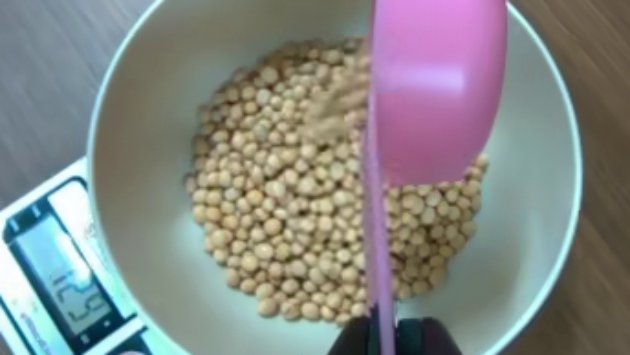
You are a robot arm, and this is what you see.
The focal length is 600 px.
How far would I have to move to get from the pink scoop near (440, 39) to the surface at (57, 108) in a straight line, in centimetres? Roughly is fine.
24 cm
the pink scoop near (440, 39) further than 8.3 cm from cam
yes
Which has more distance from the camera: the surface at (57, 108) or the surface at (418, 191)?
the surface at (57, 108)
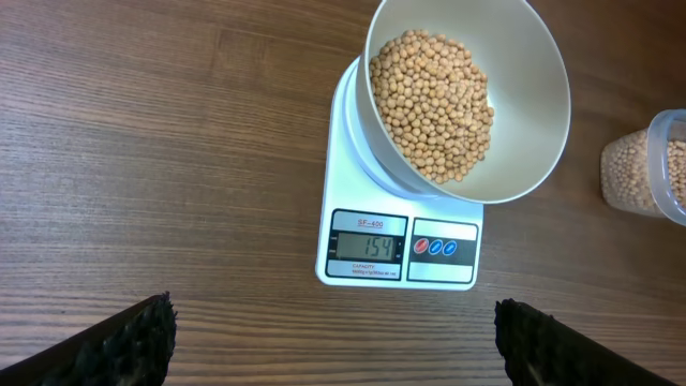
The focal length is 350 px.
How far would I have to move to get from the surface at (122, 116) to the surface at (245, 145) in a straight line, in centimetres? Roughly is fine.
9 cm
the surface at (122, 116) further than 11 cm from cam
yes
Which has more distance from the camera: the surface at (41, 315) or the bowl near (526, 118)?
the bowl near (526, 118)
